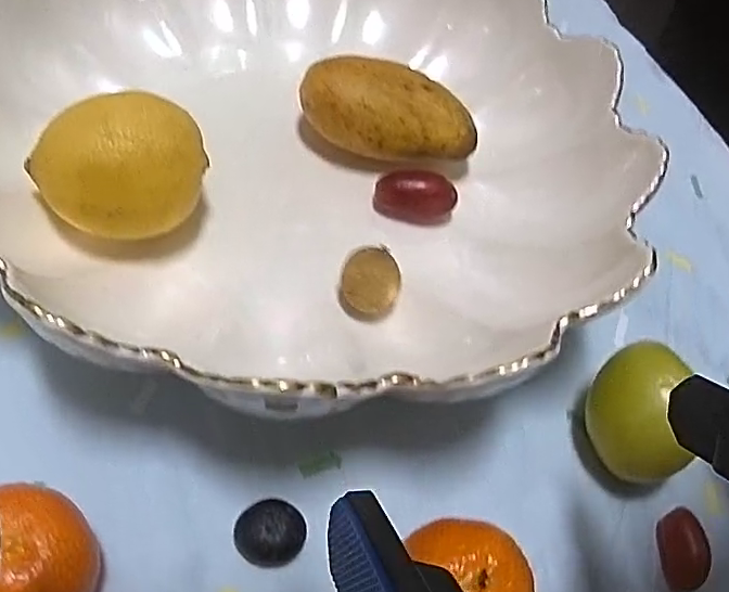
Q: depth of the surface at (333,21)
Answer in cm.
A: about 32.3cm
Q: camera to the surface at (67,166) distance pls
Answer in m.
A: about 0.202m
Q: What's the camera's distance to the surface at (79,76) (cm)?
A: about 27.1cm
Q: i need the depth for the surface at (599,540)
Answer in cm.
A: about 21.7cm
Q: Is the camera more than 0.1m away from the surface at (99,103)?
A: yes
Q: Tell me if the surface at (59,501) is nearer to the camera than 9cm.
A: no
